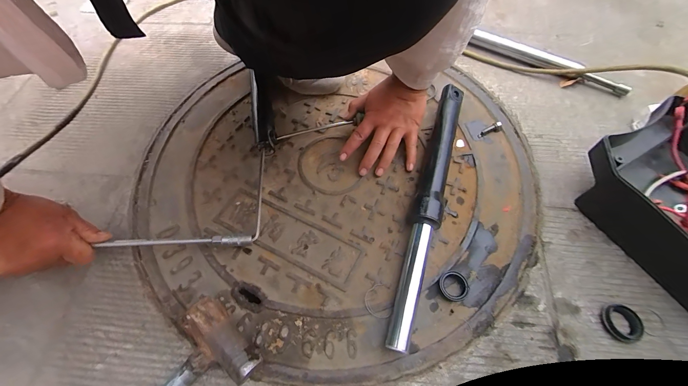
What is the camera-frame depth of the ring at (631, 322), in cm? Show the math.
Edge pixels: (601, 323), (642, 323)
Physical span parallel to the image plane ≈ 4.8 cm
Apparent span = 642 − 601 = 41 px
Focal length ≈ 300 px
Distance from the camera = focal length × physical span ÷ apparent span = 300 × 4.8 ÷ 41 = 35.1 cm
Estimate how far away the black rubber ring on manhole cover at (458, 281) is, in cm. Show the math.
Edge pixels: (453, 270), (453, 302)
Physical span parallel to the image plane ≈ 3.9 cm
Apparent span = 302 − 270 = 32 px
Distance from the camera = focal length × physical span ÷ apparent span = 300 × 3.9 ÷ 32 = 36.6 cm
